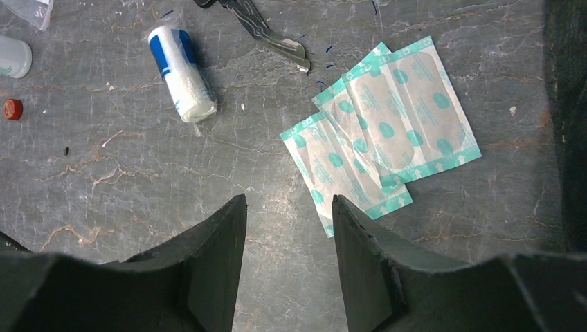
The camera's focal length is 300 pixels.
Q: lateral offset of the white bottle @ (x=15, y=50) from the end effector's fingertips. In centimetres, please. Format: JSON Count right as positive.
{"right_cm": -32.1}
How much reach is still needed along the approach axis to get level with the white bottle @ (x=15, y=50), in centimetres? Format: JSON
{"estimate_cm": 24.4}
